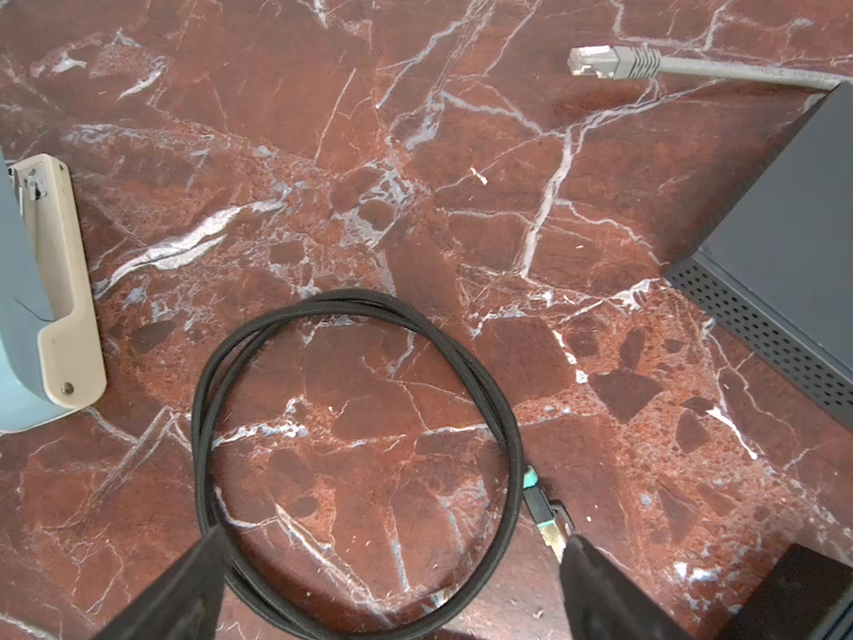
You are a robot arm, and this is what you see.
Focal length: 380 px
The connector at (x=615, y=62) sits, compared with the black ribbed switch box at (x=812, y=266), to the left in the photo.
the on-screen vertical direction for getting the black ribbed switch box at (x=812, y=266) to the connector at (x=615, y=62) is up
